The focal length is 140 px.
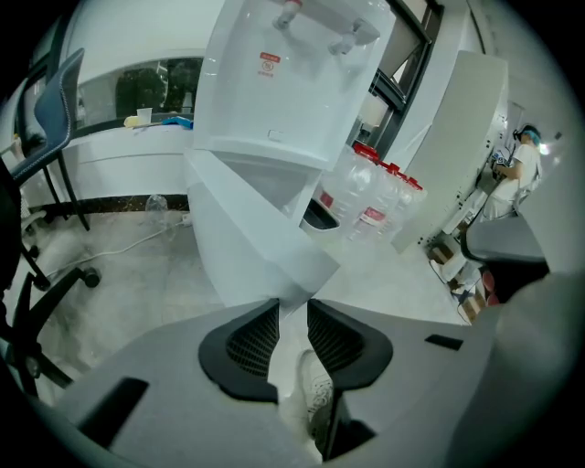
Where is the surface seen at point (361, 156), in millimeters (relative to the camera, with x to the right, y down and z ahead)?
(287, -310, 498)

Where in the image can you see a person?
(516, 169)

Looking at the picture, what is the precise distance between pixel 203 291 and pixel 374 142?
1635mm

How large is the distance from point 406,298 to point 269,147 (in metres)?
1.00

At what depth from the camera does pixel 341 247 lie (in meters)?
0.75

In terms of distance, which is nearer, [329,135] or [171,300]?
[329,135]

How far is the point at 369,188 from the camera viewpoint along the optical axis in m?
0.55

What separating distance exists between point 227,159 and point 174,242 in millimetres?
438

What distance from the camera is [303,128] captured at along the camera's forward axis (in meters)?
0.24

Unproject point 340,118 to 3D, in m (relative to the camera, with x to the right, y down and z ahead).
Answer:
(0.100, -0.235, 0.231)

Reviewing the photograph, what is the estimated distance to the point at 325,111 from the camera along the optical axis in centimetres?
22.3

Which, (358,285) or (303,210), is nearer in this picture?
(303,210)

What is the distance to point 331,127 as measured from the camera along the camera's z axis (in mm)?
247

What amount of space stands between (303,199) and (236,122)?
0.26 metres

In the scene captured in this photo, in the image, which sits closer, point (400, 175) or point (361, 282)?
point (361, 282)

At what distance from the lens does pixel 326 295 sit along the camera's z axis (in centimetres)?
50.7

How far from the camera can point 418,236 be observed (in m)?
0.82

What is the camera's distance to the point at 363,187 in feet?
1.75
